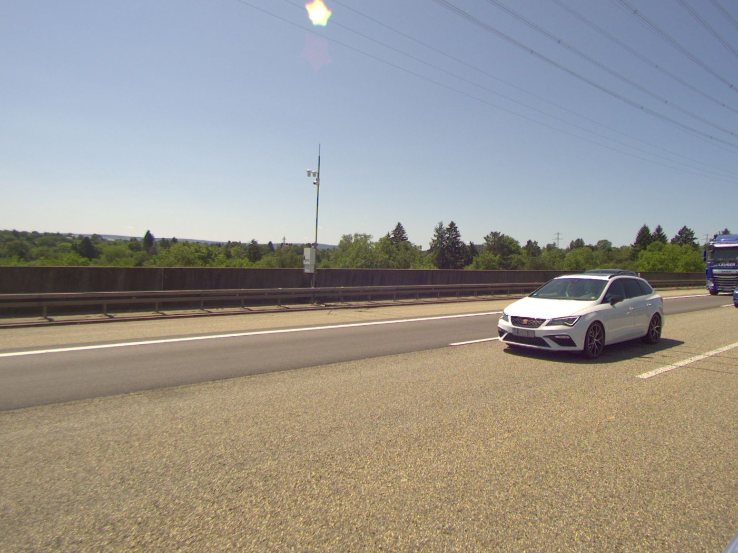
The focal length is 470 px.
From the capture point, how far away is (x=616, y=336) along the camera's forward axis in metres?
8.31

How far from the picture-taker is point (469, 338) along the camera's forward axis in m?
10.0

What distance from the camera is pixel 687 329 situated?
1143cm

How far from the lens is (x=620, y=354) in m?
8.16

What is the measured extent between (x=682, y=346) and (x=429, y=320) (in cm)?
632

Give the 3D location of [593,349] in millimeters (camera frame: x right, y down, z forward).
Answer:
(3815, 1197, 7835)

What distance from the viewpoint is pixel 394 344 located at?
9171mm

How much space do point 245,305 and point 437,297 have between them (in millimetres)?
8964

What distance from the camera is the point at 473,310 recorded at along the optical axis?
1674 cm

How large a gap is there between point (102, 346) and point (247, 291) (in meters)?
6.43

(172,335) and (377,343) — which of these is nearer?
(377,343)

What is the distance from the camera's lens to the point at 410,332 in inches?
433

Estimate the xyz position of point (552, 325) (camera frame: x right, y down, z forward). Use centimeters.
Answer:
(308, 80, 776)

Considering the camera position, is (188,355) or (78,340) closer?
(188,355)

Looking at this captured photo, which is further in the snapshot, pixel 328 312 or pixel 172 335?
pixel 328 312

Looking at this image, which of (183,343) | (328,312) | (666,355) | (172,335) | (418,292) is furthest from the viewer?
(418,292)

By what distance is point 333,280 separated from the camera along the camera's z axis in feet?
63.1

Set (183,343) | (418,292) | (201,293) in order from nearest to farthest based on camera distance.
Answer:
(183,343)
(201,293)
(418,292)

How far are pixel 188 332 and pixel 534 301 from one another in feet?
25.1

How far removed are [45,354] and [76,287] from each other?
6.40 m

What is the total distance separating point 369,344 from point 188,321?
648cm

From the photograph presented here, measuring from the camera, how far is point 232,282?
16786 millimetres

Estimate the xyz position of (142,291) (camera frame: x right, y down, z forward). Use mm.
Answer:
(-6442, 411, 13924)
